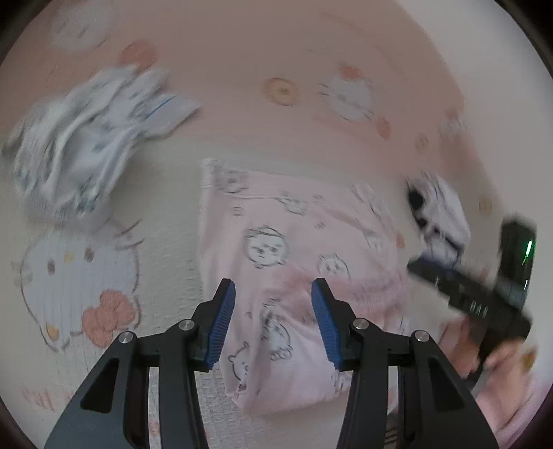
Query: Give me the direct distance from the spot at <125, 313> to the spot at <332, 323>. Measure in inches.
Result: It comes to 5.9 inches.
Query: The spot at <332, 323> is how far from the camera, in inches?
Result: Its depth is about 3.1 inches.
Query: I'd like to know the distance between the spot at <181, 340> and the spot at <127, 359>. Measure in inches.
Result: That's roughly 0.9 inches.
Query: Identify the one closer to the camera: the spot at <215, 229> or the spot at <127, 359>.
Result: It looks like the spot at <127, 359> is nearer.
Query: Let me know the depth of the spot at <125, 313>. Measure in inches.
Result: Somewhere near 5.0 inches.
